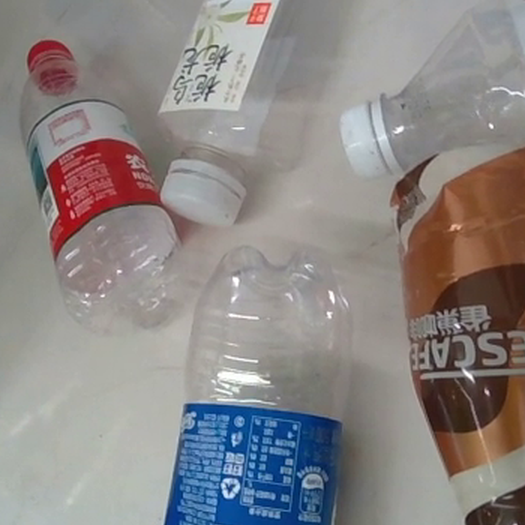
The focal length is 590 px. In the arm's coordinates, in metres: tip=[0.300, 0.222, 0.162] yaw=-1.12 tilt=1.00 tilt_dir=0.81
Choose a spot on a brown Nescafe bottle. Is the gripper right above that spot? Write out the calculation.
Brown Nescafe bottle: at (488, 368)
Spot straight below the gripper: (456, 509)
Error right in the picture ≈ 0.025 m
Error up in the picture ≈ 0.034 m
Picture right, in the arm's axes = (cos(yaw), sin(yaw)) = (cos(-1.12), sin(-1.12)) = (0.436, -0.900)
Picture up, in the arm's axes = (-sin(yaw), cos(yaw)) = (0.900, 0.436)
Move = error right × picture right + error up × picture up = 0.025 × (0.436, -0.900) + 0.034 × (0.900, 0.436) = (0.042, -0.008) m
Target = tip + move = (0.300, 0.222) + (0.042, -0.008) = (0.342, 0.214) m
Distance to move = √(0.042² + (-0.008)²) = 0.043 m
Lined up (within 0.02 m)? 0.043 ≥ 0.02, so no
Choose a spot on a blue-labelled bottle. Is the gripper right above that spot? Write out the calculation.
Blue-labelled bottle: at (257, 470)
Spot straight below the gripper: (456, 509)
Error right in the picture ≈ -0.054 m
Error up in the picture ≈ 0.010 m
Picture right, in the arm's axes = (cos(yaw), sin(yaw)) = (cos(-1.12), sin(-1.12)) = (0.436, -0.900)
Picture up, in the arm's axes = (-sin(yaw), cos(yaw)) = (0.900, 0.436)
Move = error right × picture right + error up × picture up = -0.054 × (0.436, -0.900) + 0.010 × (0.900, 0.436) = (-0.015, 0.053) m
Target = tip + move = (0.300, 0.222) + (-0.015, 0.053) = (0.285, 0.275) m
Distance to move = √((-0.015)² + 0.053²) = 0.055 m
Lined up (within 0.02 m)? 0.055 ≥ 0.02, so no
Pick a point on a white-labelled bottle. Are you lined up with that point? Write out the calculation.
White-labelled bottle: at (234, 66)
Spot straight below the gripper: (456, 509)
Error right in the picture ≈ -0.067 m
Error up in the picture ≈ 0.195 m
Picture right, in the arm's axes = (cos(yaw), sin(yaw)) = (cos(-1.12), sin(-1.12)) = (0.436, -0.900)
Picture up, in the arm's axes = (-sin(yaw), cos(yaw)) = (0.900, 0.436)
Move = error right × picture right + error up × picture up = -0.067 × (0.436, -0.900) + 0.195 × (0.900, 0.436) = (0.146, 0.145) m
Target = tip + move = (0.300, 0.222) + (0.146, 0.145) = (0.446, 0.367) m
Distance to move = √(0.146² + 0.145²) = 0.206 m
Lined up (within 0.02 m)? 0.206 ≥ 0.02, so no
